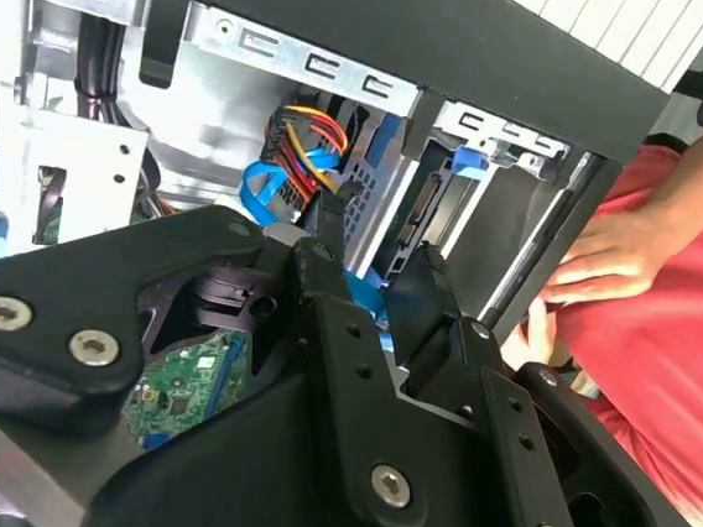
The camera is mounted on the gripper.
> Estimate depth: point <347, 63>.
0.160 m
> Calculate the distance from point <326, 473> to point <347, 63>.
0.133 m
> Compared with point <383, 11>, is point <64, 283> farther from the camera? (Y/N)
N
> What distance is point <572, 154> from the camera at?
0.234 m
